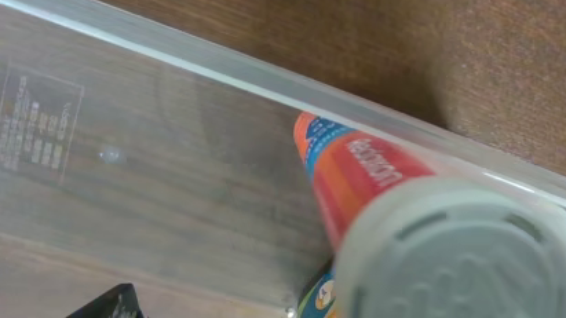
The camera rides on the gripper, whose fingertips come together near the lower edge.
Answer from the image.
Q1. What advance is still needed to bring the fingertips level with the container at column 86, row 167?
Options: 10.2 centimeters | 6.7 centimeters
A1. 10.2 centimeters

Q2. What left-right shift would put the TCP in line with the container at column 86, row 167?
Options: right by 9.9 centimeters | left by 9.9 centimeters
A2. left by 9.9 centimeters

